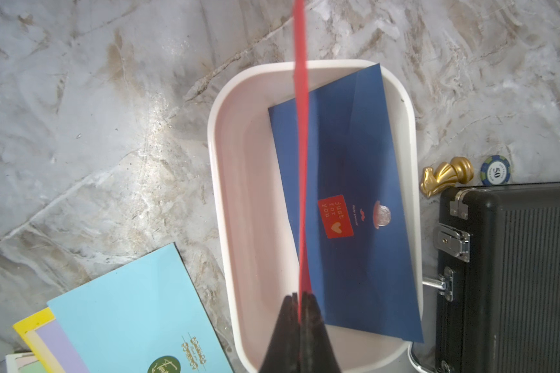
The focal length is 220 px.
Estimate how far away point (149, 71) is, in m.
0.21
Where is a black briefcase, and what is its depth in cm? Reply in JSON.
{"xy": [526, 241], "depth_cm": 20.6}
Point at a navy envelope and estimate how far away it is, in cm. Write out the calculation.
Pixel: (360, 266)
Edge pixels: (332, 82), (370, 331)
Apparent span = √((370 - 332)² + (331 - 82)²) = 252 px
Physical span ≈ 20.1 cm
Distance from the camera = focal length · physical span / apparent span = 220 · 20.1 / 252 = 17.5 cm
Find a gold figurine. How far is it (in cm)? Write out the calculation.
Pixel: (454, 172)
Edge pixels: (441, 163), (450, 186)
Apparent span = √((450 - 441)² + (186 - 163)²) = 25 px
Physical span ≈ 2.6 cm
Distance from the camera = focal length · physical span / apparent span = 220 · 2.6 / 25 = 22.9 cm
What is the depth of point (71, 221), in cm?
20.9
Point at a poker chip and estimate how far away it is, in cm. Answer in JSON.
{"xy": [496, 166], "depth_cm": 26.5}
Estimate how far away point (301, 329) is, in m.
0.07
